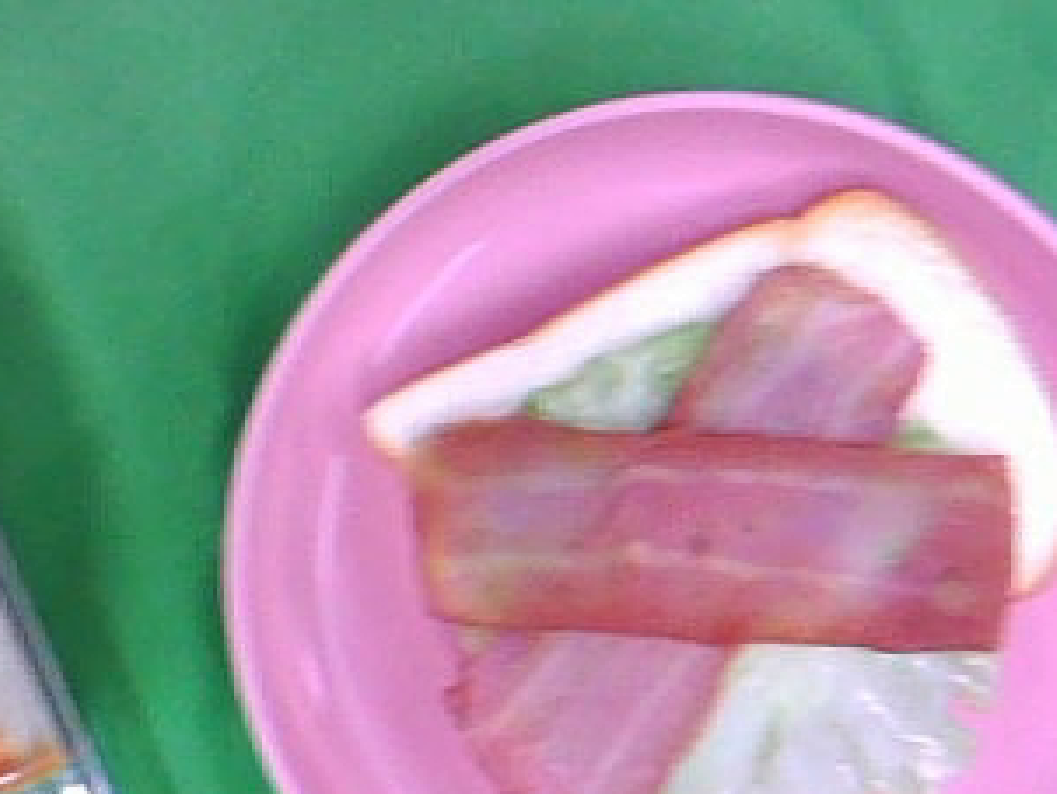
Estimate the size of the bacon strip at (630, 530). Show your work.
Physical span ~ 12.4 cm
Edges: (417, 515), (1011, 558)
Span in the image = sqrt((1011 - 417)**2 + (558 - 515)**2) = 596 px
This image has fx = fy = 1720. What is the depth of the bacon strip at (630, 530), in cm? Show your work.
Depth = focal length * physical span / span in the image = 1720 * 12.4 / 596 = 35.8 cm
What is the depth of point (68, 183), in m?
0.384
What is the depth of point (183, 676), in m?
0.383
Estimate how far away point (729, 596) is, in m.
0.359
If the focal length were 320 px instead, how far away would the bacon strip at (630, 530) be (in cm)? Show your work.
Depth = focal length * physical span / span in the image = 320 * 12.4 / 596 = 6.7 cm
